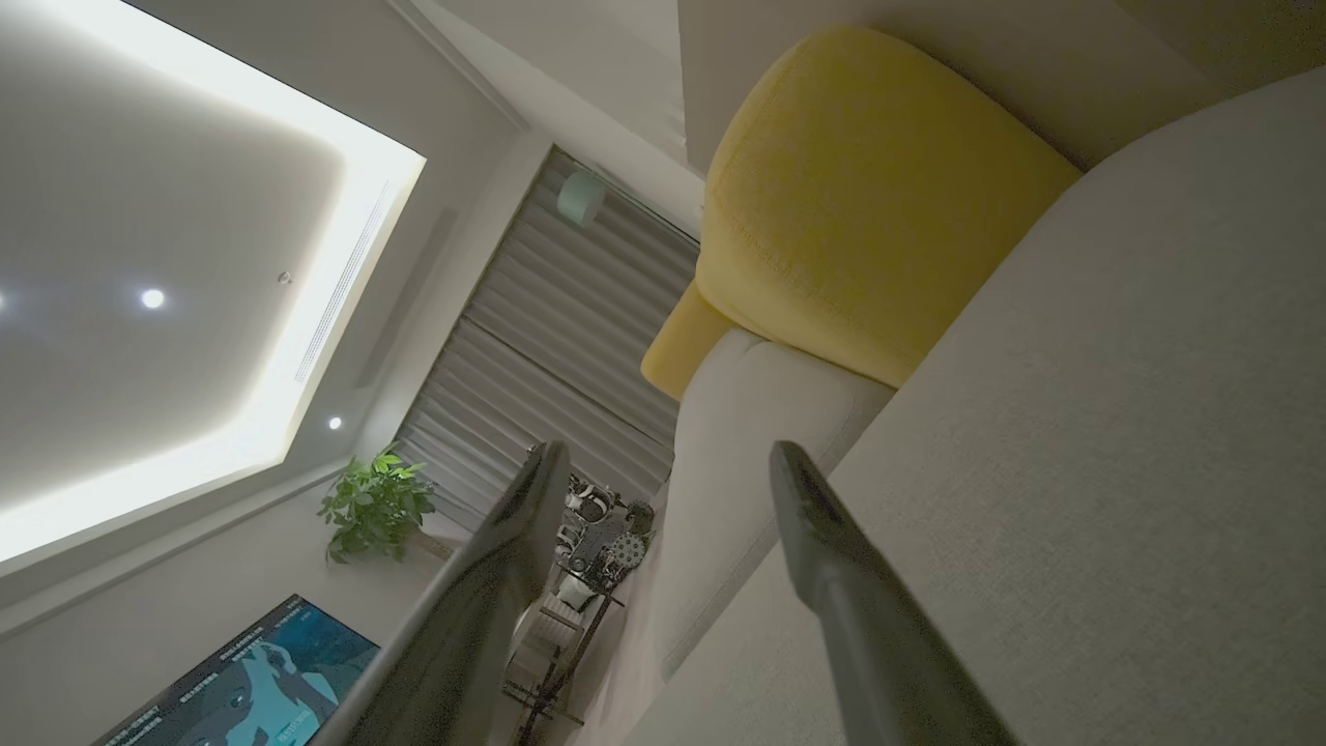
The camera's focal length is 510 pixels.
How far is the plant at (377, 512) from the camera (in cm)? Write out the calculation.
Real size ≈ 58.0 cm
Endpoints: (335, 483), (408, 534)
Apparent size = √((408 - 335)² + (534 - 483)²) = 89 px
Distance from the camera = focal length × real size / apparent size = 510 × 58.0 / 89 = 332.4 cm
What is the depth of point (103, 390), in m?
2.084
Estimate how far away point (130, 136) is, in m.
1.668
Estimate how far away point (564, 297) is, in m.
3.817
